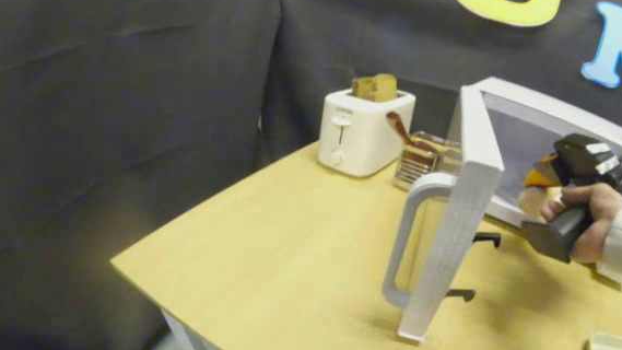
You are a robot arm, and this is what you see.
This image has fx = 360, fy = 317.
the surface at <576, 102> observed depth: 77.5 centimeters
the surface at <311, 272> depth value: 45.4 centimeters
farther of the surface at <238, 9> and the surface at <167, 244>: The surface at <238, 9>
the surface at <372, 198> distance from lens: 64.5 centimeters
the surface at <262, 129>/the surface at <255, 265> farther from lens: The surface at <262, 129>
